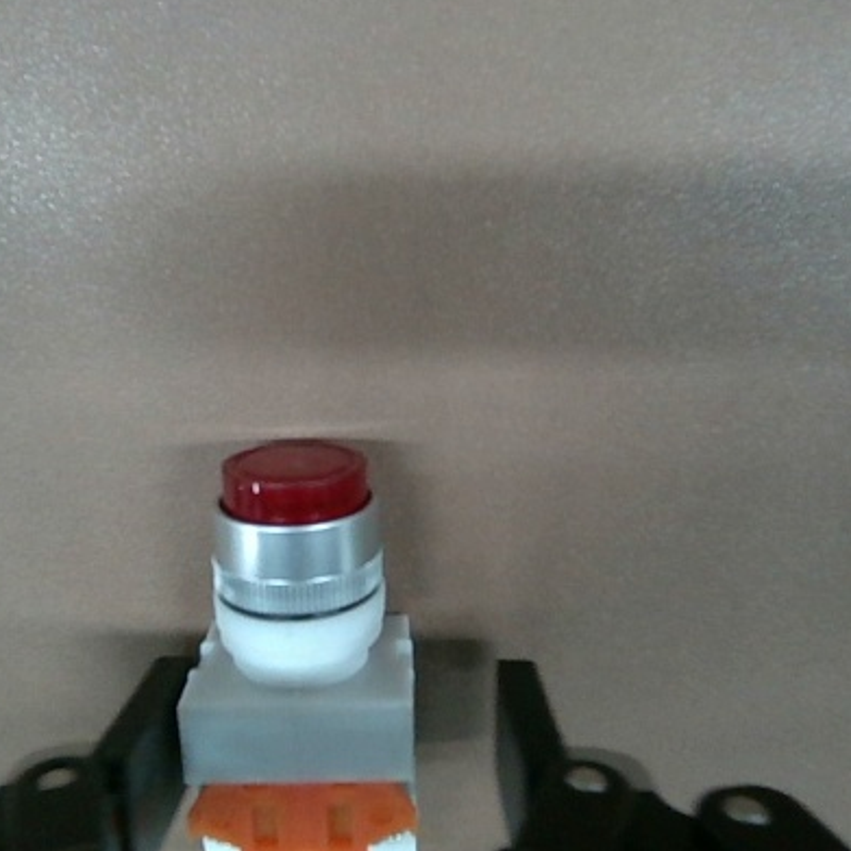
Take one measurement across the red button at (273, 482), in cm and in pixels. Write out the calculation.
True span: about 2.2 cm
Edges: (223, 482), (366, 482)
Apparent span = 366 - 223 = 143 px
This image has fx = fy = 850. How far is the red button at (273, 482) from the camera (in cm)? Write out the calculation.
Depth = focal length * true span / apparent span = 850 * 2.2 / 143 = 13.1 cm
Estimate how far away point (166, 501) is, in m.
0.151
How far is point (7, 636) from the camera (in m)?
0.156
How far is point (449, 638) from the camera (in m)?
0.160
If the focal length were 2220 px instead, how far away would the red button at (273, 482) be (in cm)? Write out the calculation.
Depth = focal length * true span / apparent span = 2220 * 2.2 / 143 = 34.2 cm
